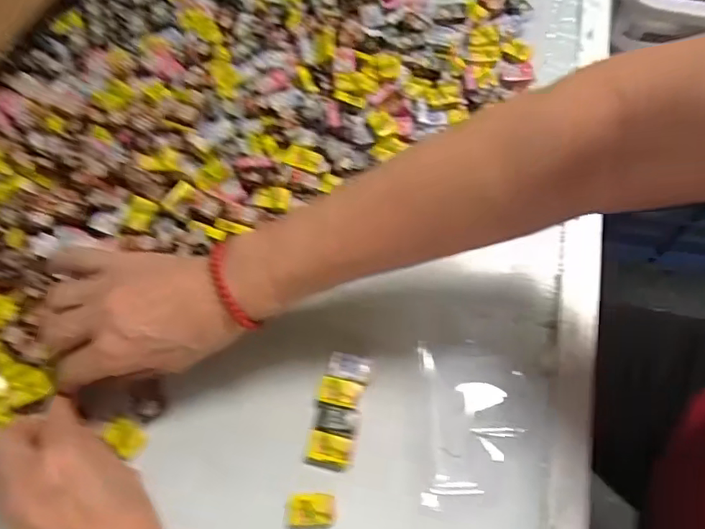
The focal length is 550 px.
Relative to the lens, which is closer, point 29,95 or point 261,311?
point 261,311

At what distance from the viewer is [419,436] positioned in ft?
1.14

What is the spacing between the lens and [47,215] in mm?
385

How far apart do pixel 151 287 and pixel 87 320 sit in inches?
1.61

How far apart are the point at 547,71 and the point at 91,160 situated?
370mm

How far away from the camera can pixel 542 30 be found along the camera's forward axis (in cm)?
49.7

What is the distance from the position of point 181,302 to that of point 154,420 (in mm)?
94

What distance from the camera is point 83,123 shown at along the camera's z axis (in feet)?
1.39

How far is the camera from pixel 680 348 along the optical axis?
0.46m

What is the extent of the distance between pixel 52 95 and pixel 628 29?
0.61 metres

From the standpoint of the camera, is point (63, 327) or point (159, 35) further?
point (159, 35)

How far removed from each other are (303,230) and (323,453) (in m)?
0.14

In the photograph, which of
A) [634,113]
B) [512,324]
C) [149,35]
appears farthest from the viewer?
[149,35]

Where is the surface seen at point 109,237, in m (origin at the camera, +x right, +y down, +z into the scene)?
(-0.171, -0.019, 0.389)

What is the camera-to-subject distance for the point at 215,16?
491 millimetres

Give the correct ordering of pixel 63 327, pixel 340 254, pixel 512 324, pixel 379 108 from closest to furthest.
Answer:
1. pixel 340 254
2. pixel 63 327
3. pixel 512 324
4. pixel 379 108

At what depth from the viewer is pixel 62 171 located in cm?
39.2

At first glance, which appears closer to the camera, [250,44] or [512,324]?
[512,324]

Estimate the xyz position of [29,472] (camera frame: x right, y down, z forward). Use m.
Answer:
(-0.163, 0.105, 0.280)

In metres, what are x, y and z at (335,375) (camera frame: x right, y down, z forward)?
(-0.011, 0.072, 0.358)

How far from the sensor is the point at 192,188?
1.327ft

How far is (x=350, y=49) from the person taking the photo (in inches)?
18.01

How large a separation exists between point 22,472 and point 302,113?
29.7cm
